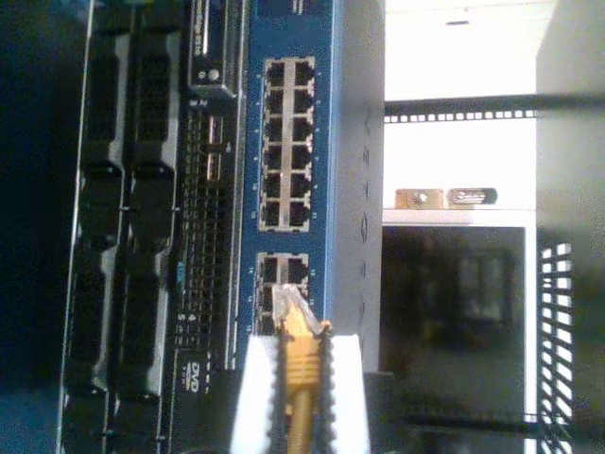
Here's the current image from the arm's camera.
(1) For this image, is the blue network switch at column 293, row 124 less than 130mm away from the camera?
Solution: no
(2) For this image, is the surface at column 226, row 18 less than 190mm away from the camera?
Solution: no
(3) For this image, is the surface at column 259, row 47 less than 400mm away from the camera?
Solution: yes
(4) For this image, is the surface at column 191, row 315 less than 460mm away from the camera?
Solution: yes
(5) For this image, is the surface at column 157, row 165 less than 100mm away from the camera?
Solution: no
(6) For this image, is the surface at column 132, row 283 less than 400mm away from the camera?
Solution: yes
